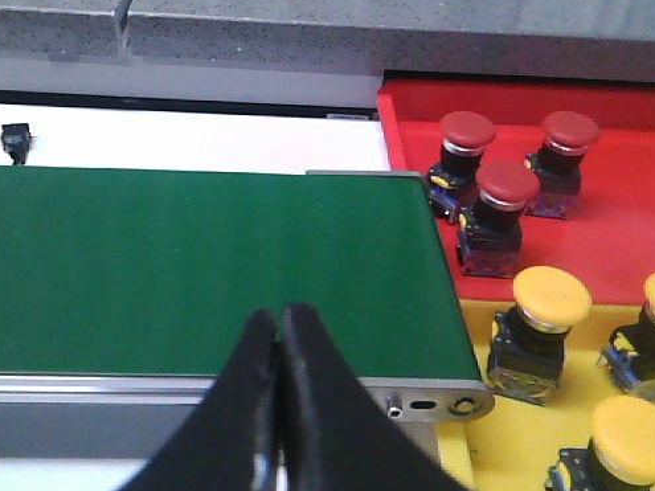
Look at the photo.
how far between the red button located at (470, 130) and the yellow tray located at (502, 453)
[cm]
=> Approximately 20.4 cm
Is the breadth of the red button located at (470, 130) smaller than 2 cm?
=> No
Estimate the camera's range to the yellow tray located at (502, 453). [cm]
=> Approximately 34.6 cm
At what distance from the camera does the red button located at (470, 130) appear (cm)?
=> Approximately 44.6 cm
